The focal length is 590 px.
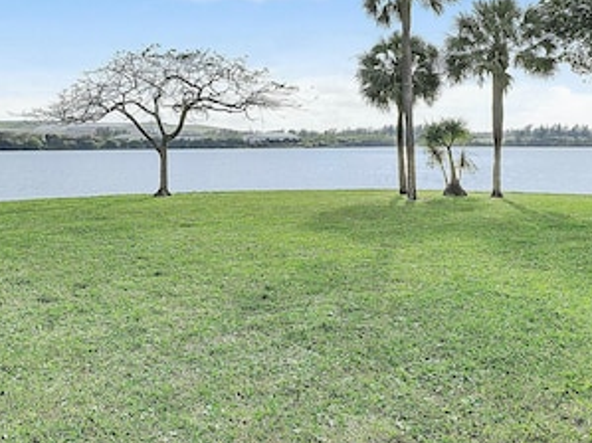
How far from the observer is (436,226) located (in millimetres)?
16958

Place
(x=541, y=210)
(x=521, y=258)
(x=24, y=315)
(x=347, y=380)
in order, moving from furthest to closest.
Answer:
(x=541, y=210) > (x=521, y=258) > (x=24, y=315) > (x=347, y=380)

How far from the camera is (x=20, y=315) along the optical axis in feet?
23.8

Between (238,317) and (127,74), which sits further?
(127,74)

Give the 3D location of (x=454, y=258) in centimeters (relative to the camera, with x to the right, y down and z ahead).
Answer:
(294, 65, 1192)

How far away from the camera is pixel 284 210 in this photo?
2143cm

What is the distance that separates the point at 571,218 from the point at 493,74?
10310 millimetres

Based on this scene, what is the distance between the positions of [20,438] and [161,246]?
9.08 metres

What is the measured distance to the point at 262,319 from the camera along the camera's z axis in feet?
24.3

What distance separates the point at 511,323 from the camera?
24.2 feet

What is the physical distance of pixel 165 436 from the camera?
431 centimetres

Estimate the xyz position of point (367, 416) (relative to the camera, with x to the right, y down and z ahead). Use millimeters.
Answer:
(507, 1464, 4784)

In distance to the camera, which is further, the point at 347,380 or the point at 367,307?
the point at 367,307

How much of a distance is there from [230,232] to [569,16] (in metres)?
16.6

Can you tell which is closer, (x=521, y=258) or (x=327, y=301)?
(x=327, y=301)

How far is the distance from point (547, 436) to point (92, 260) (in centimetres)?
883

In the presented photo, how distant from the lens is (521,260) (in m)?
11.8

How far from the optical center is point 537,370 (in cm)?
586

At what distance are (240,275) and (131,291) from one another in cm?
199

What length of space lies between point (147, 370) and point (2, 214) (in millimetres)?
16475

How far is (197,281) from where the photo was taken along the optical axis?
31.0 ft

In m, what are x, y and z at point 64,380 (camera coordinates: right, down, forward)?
(-2.09, 1.42, 5.25)

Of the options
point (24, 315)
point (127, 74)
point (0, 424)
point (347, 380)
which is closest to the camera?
point (0, 424)
